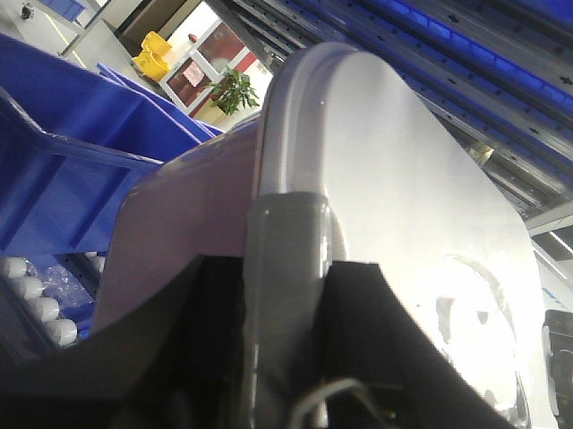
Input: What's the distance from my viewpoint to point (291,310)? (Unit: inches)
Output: 3.8
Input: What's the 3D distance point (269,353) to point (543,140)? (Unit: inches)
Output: 25.4
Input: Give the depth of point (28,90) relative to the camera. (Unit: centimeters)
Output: 72.5
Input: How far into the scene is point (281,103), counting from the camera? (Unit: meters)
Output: 0.136
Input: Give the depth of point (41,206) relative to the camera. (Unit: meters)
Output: 0.496
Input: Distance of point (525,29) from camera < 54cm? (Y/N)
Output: Y
